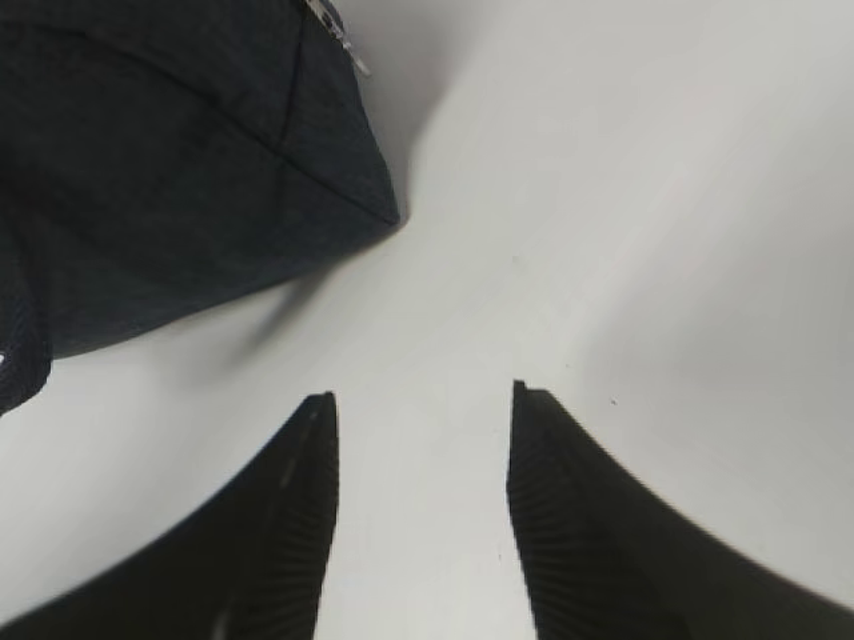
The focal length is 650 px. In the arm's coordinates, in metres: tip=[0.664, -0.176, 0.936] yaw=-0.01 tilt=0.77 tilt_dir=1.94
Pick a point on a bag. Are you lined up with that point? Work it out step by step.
Bag: at (191, 160)
Spot straight below the gripper: (548, 454)
Gap right in the image ≈ -0.097 m
Gap up in the image ≈ 0.095 m
Image right, in the arm's axes = (cos(yaw), sin(yaw)) = (cos(-0.01), sin(-0.01)) = (1.000, -0.010)
Image up, in the arm's axes = (-sin(yaw), cos(yaw)) = (0.010, 1.000)
Move = gap right × image right + gap up × image up = -0.097 × (1.000, -0.010) + 0.095 × (0.010, 1.000) = (-0.096, 0.096) m
New position = tip + move = (0.664, -0.176) + (-0.096, 0.096) = (0.568, -0.080) m
Distance to move = √((-0.096)² + 0.096²) = 0.136 m
Lined up (within 0.02 m)? 0.136 ≥ 0.02, so no
